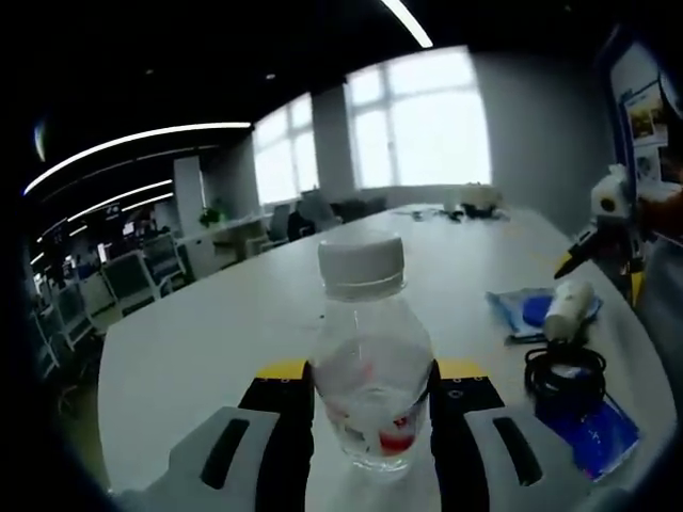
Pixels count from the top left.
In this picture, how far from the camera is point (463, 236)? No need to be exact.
790 millimetres

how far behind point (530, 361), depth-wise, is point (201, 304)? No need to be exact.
267 millimetres

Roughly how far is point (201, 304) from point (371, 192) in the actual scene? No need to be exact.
2612 millimetres

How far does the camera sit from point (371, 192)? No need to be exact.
2816 millimetres

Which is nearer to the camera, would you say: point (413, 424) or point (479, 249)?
point (413, 424)

